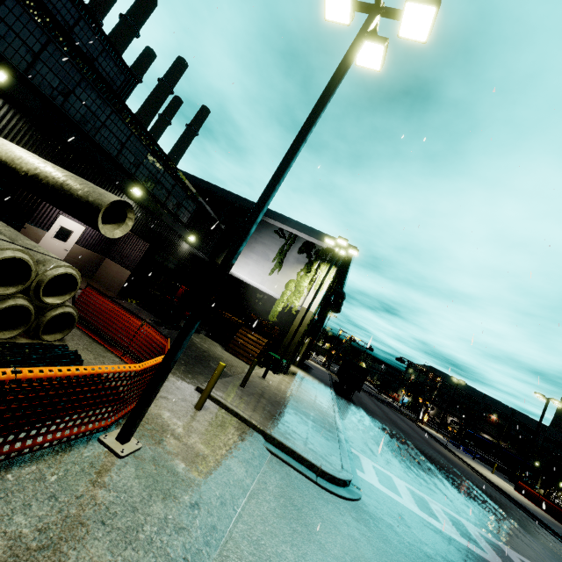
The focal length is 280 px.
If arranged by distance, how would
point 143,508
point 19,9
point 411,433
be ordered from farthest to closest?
point 411,433, point 19,9, point 143,508

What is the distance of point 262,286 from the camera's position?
75.1 ft

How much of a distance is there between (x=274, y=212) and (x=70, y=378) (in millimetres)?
20217

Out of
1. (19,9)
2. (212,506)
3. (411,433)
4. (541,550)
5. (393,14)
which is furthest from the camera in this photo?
(411,433)

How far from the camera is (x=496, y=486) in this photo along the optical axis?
2402 cm

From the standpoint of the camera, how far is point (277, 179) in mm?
5336

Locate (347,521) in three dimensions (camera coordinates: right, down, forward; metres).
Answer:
(1.51, 5.48, 6.41)

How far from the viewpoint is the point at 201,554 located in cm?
366

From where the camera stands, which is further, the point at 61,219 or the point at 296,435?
the point at 61,219

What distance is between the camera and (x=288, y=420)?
10375 millimetres

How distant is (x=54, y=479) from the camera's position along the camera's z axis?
3.47 m

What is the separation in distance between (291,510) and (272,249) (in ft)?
61.0

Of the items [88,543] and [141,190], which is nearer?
[88,543]

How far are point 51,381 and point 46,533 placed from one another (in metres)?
1.49

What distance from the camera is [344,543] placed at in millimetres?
5582

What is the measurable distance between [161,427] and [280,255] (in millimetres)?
17668

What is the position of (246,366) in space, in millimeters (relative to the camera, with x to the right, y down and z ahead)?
(-2037, 5027, 16500)

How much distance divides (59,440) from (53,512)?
0.94 meters

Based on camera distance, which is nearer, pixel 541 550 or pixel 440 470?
pixel 541 550

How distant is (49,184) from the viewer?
7348mm

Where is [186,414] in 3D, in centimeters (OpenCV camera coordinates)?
(-232, 329, 691)

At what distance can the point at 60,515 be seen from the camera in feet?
10.2

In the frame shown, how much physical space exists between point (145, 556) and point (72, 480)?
133 cm
